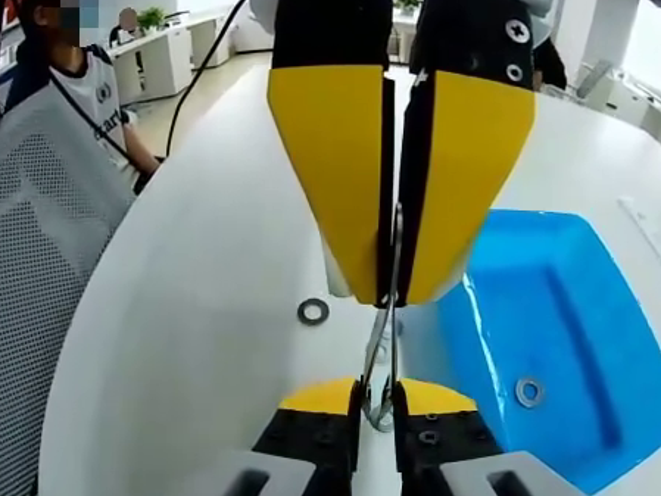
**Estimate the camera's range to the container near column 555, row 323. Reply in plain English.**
The container near column 555, row 323 sits about 0.168 m away.

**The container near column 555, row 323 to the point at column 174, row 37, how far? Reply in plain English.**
Looks like 3.547 m.

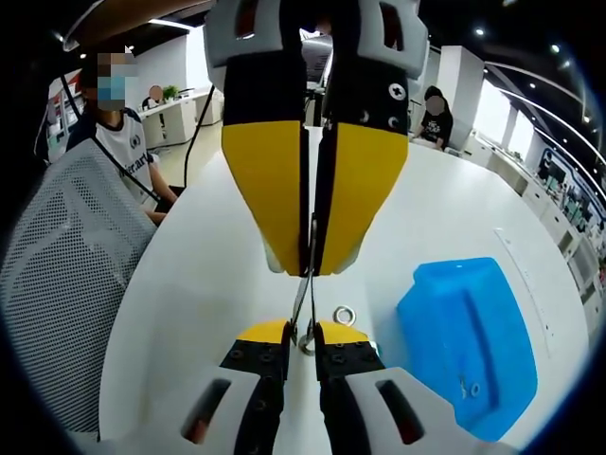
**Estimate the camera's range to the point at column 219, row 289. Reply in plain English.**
The point at column 219, row 289 sits about 0.162 m away.

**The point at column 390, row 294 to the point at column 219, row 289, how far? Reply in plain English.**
Looks like 0.158 m.

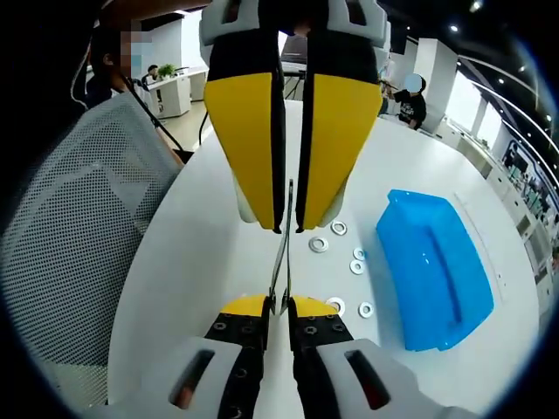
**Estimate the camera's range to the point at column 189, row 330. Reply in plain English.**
The point at column 189, row 330 sits about 0.113 m away.

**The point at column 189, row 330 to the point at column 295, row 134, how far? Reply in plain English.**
Looks like 0.371 m.

